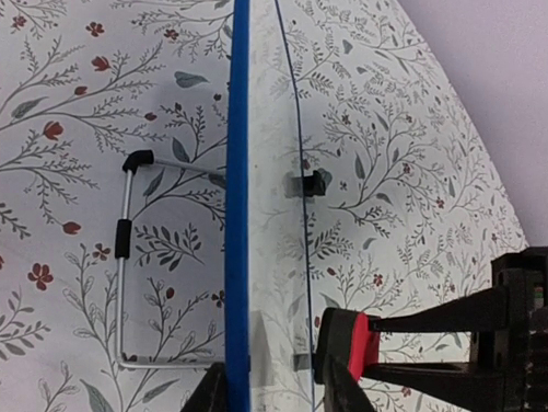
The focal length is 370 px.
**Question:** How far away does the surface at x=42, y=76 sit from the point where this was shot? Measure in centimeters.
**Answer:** The surface at x=42, y=76 lies at roughly 24.1 cm from the camera.

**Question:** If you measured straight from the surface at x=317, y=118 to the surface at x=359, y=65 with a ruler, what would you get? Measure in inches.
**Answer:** From the surface at x=317, y=118 to the surface at x=359, y=65 it is 5.7 in.

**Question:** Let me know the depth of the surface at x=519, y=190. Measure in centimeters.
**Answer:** The surface at x=519, y=190 has a depth from the camera of 65.0 cm.

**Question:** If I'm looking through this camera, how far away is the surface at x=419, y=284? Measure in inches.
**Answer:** From the lens, the surface at x=419, y=284 is about 15.6 in away.

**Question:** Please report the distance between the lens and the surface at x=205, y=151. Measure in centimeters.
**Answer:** Seen from the camera, the surface at x=205, y=151 lies at a depth of 30.3 cm.

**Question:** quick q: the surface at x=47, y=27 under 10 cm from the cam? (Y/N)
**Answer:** N.

